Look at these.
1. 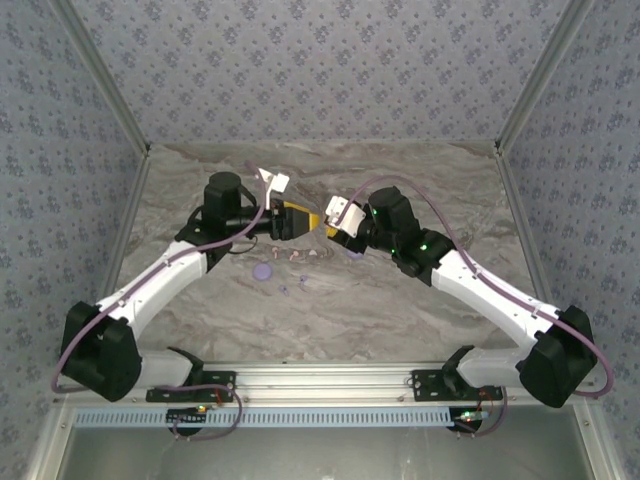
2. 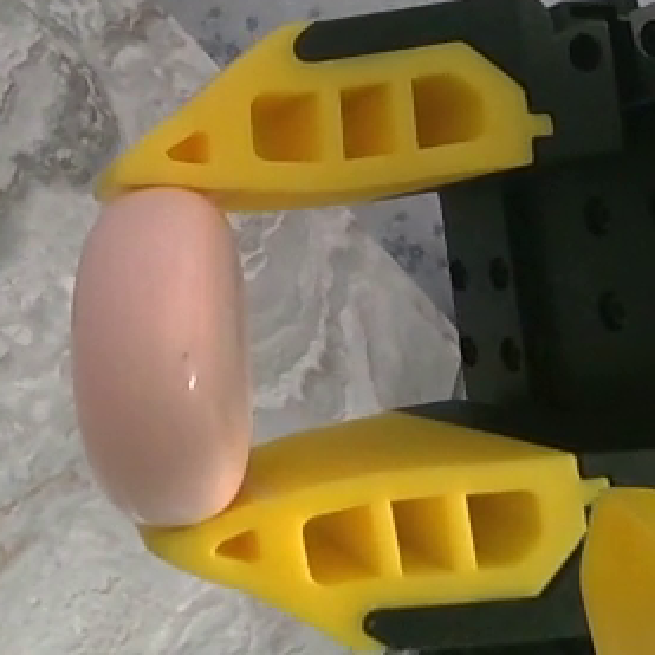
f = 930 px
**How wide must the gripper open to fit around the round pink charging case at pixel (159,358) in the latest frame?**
The physical width of the round pink charging case at pixel (159,358) in the latest frame comes out to 0.9 inches.

